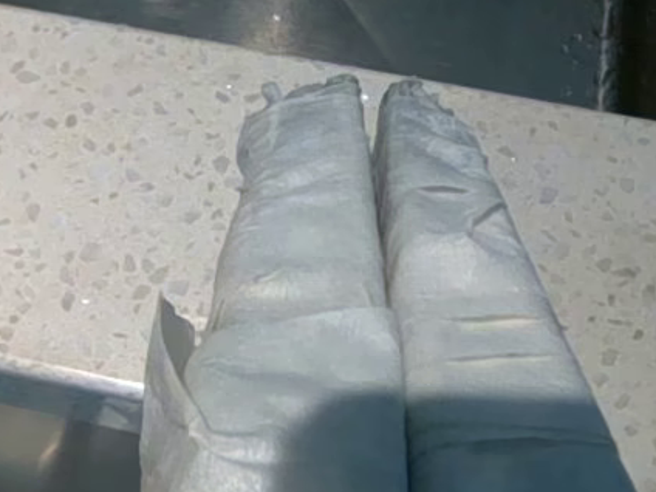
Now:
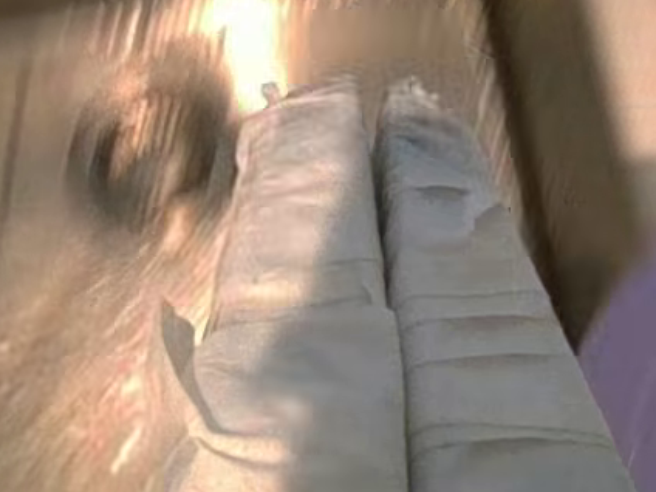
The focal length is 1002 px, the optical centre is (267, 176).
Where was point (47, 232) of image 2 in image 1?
out of view
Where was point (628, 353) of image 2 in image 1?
out of view
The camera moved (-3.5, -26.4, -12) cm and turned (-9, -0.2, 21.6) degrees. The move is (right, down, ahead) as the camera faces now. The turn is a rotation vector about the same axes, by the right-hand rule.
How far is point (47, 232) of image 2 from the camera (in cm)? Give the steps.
In image 1: out of view, so can't triangulate
Estimated depth ≈ 70.3 cm
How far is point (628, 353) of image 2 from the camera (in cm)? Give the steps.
In image 1: out of view, so can't triangulate
Estimated depth ≈ 39.4 cm
